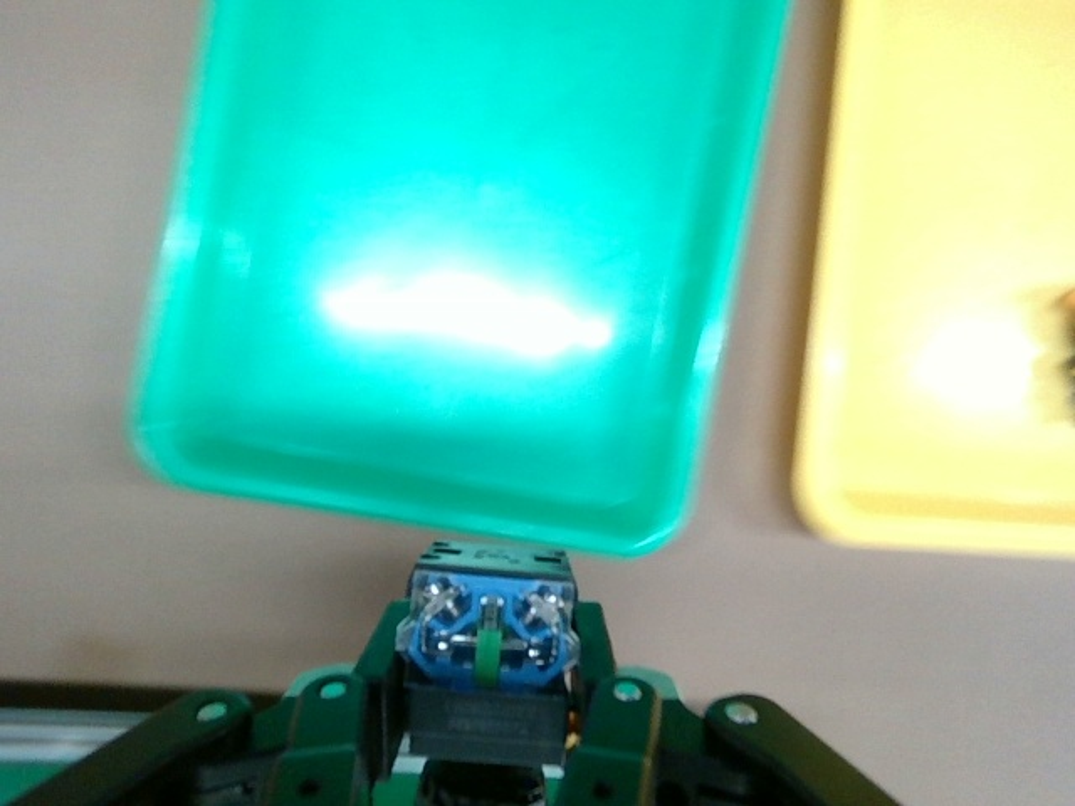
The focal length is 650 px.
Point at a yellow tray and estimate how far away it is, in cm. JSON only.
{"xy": [874, 334], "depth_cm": 35.0}
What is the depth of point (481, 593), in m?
0.136
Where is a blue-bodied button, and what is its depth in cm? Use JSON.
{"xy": [491, 645], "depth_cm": 13.2}
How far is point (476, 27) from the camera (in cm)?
31.0
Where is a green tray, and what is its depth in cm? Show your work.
Position in the image: (219, 252)
Edges: (175, 182), (732, 292)
Apparent span = sqrt((732 - 175)^2 + (292 - 182)^2) = 568 px
Real span: about 25.1 cm
Depth = focal length * real span / apparent span = 650 * 25.1 / 568 = 28.7 cm
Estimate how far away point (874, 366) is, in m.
0.351
